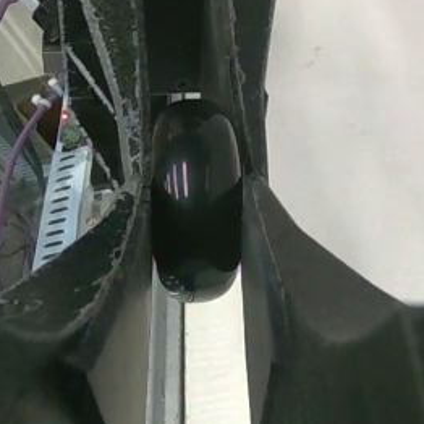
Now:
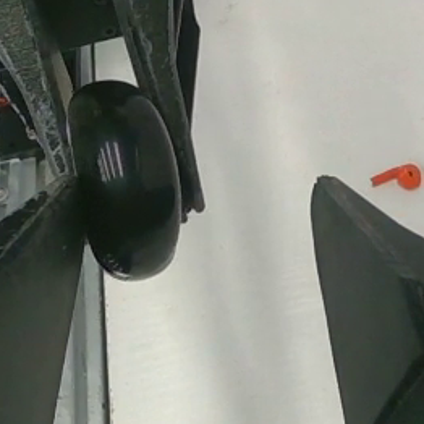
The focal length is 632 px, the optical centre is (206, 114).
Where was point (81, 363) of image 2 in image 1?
[160, 388]
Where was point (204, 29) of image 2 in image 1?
[291, 71]
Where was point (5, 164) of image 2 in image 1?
[98, 194]
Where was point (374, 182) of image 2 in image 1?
out of view
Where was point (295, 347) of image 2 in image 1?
hidden
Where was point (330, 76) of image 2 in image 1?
[415, 120]
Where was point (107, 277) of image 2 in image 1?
[188, 307]
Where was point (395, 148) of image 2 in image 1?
out of view
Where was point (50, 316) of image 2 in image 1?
on the gripper
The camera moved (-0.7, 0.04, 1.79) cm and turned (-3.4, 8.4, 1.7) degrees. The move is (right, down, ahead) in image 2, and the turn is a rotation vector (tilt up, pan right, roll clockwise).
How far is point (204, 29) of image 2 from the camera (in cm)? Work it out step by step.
In image 1: (291, 71)
Lens distortion: small
With the camera's turn undone = (291, 71) rotated by (3.4, -8.4, -1.7) degrees = (196, 32)
Shift in x = 196 - 204 = -8 px, too small to triangulate
Estimated depth ≈ 53.5 cm
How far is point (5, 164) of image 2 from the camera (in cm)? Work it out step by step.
In image 1: (98, 194)
Lens distortion: small
With the camera's turn undone = (98, 194) rotated by (3.4, -8.4, -1.7) degrees = (2, 163)
Shift in x = 2 - 5 = -3 px, too small to triangulate
Estimated depth ≈ 50.1 cm
